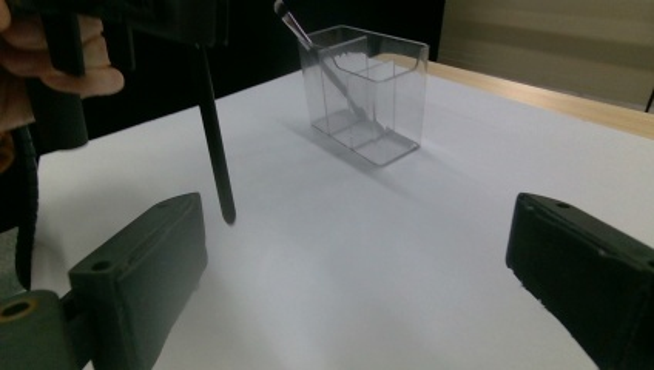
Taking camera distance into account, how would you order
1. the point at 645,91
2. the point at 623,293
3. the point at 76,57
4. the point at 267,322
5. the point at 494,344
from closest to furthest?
1. the point at 623,293
2. the point at 76,57
3. the point at 494,344
4. the point at 267,322
5. the point at 645,91

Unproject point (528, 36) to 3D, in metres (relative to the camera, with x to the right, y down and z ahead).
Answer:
(0.799, -0.588, 1.317)

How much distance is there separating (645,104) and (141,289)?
157.5 centimetres

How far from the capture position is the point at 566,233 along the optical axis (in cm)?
7.1

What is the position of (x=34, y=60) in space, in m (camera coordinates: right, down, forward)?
(-0.144, -0.061, 0.164)

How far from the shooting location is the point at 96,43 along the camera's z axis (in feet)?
0.608

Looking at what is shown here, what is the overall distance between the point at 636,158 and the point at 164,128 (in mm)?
511

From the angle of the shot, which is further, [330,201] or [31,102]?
[330,201]

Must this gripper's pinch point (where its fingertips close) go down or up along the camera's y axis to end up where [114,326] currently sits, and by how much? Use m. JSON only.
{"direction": "down", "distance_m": 0.018}

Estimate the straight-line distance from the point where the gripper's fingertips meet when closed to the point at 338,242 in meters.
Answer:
0.144

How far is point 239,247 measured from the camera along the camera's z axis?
0.259m

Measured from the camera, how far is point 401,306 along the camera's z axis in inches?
8.06

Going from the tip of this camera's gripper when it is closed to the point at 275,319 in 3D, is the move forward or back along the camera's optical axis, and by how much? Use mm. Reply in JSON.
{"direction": "forward", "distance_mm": 95}

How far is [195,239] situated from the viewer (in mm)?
82

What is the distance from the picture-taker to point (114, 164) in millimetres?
384

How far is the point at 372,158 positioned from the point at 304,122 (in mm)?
125

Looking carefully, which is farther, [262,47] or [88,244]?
[262,47]

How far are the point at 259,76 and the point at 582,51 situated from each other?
1.161m

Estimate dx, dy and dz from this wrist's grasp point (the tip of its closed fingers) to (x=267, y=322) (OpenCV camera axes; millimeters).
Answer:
(-45, 79, 94)

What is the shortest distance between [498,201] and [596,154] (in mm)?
116

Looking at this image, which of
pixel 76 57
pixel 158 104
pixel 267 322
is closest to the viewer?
pixel 76 57

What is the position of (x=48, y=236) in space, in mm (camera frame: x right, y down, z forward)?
(-247, 46, 295)

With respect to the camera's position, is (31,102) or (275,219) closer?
(31,102)

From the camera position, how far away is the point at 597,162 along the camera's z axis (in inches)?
11.39

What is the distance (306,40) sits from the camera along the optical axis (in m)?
0.329

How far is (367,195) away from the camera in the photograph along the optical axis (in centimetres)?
29.0
